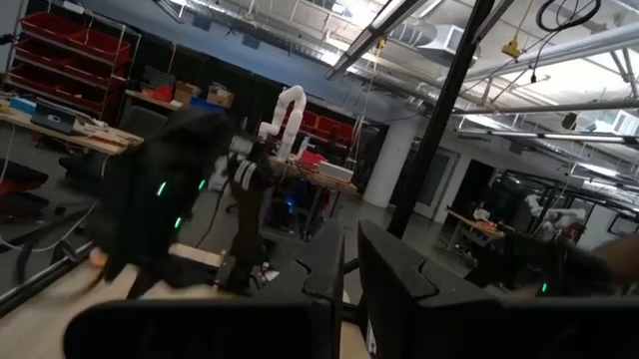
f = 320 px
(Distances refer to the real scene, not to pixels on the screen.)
Distance (the spot at pixel (458,36), the spot at pixel (560,38)): 92 cm.
straight-line distance the spot at pixel (222,269) to the spot at pixel (335,179): 180 cm.
the spot at pixel (335,179) or the spot at pixel (386,341) in front: The spot at pixel (386,341).
camera range to the spot at pixel (155,50): 450 cm.
lens-to-spot at pixel (458,36) distance: 347 cm.
the spot at pixel (560,38) observed depth: 300 cm.
distance between the spot at pixel (376,200) and the spot at pixel (386,341): 563 cm.
closer to camera (the spot at pixel (222,269) vs the spot at pixel (376,200)): The spot at pixel (222,269).
